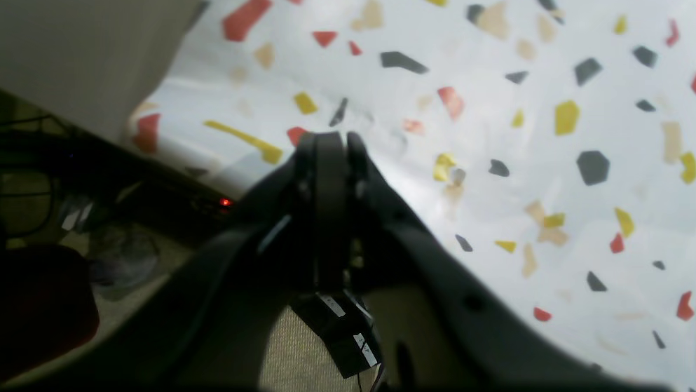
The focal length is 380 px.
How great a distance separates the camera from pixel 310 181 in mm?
98

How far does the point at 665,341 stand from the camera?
0.17m

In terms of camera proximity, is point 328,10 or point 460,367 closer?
point 460,367

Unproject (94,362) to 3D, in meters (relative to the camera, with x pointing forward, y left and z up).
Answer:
(0.052, 0.036, -0.023)

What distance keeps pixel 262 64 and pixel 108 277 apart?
0.89 meters

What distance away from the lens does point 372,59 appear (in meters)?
0.15

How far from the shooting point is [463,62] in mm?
154

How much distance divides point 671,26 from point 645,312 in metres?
0.12

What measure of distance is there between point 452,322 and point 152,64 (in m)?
0.14

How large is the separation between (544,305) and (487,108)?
0.08 meters

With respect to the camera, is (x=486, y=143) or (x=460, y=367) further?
(x=486, y=143)

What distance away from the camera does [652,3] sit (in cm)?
16.2

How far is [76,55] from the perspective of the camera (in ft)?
0.46

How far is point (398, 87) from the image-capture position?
0.15 meters

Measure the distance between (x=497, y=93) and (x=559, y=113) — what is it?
0.092ft

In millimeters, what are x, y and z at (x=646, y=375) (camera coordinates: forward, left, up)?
(164, -122, -73)

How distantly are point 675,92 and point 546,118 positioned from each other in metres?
0.06

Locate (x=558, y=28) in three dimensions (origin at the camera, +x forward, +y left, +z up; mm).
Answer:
(158, -86, 69)

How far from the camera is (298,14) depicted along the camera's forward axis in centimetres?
14.2

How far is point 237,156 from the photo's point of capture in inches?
5.18

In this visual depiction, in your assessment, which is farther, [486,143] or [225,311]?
[486,143]
